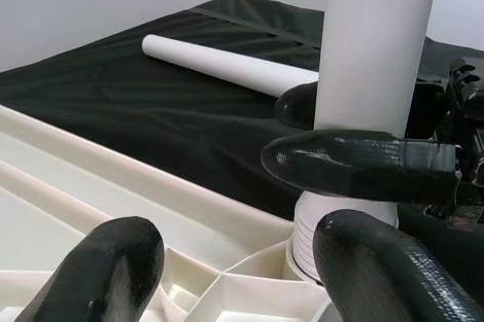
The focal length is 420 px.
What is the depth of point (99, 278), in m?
0.069
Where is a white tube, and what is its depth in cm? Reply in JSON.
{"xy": [262, 75], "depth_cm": 38.7}
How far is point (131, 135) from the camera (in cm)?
35.1
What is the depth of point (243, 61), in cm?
40.2
